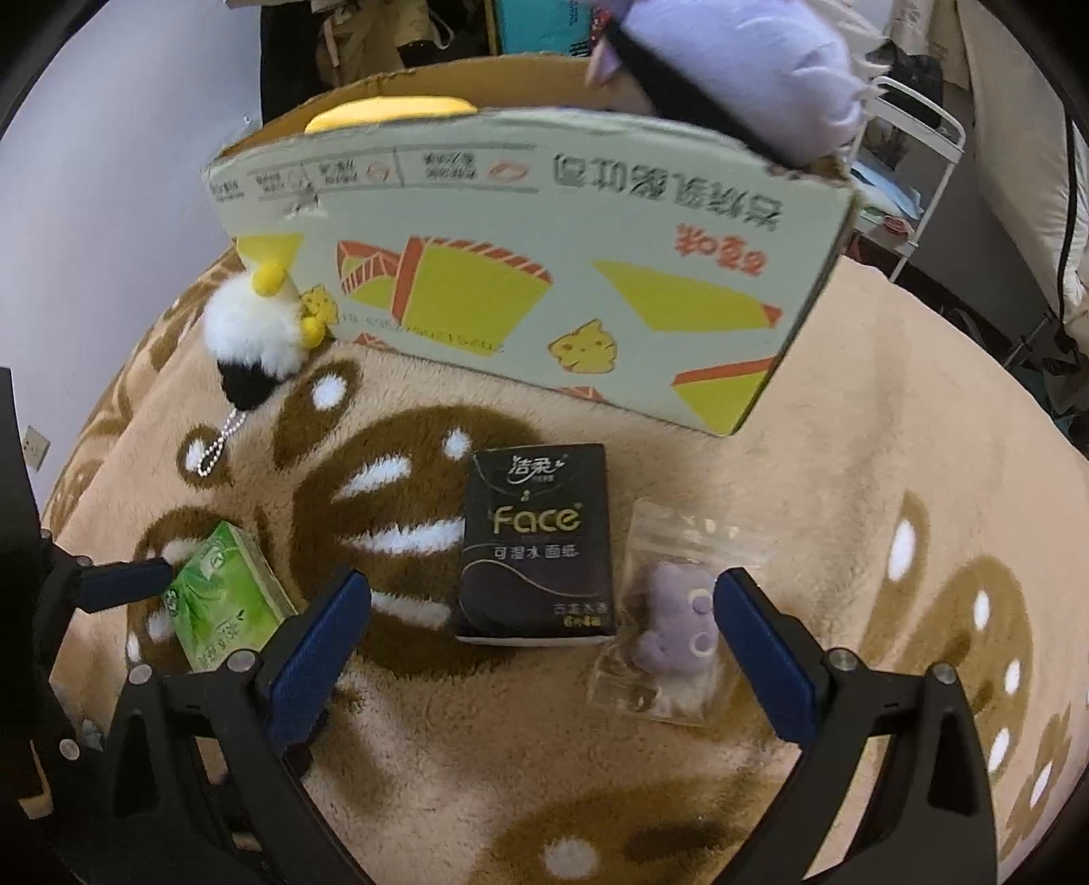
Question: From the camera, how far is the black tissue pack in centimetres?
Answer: It's 12.1 cm away.

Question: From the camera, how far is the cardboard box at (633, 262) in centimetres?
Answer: It's 10.5 cm away.

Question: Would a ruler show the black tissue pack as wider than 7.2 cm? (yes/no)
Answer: no

